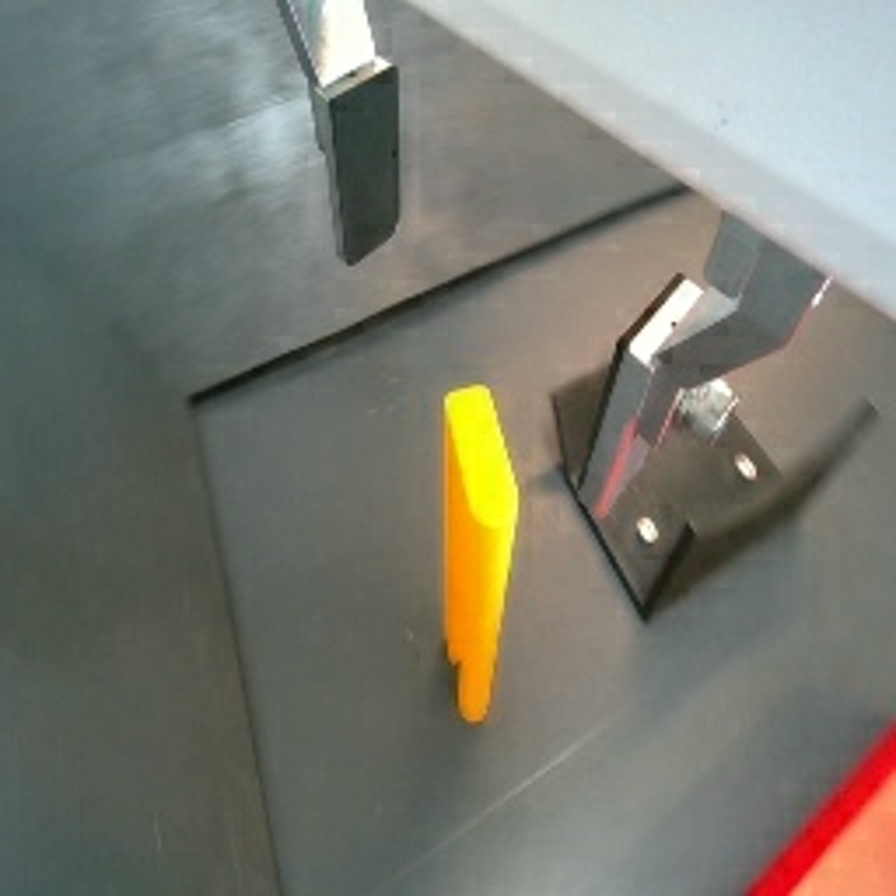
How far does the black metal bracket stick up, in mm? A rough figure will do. 73 mm
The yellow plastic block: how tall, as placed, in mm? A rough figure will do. 152 mm
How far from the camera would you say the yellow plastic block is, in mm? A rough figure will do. 161 mm
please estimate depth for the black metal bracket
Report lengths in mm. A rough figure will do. 327 mm
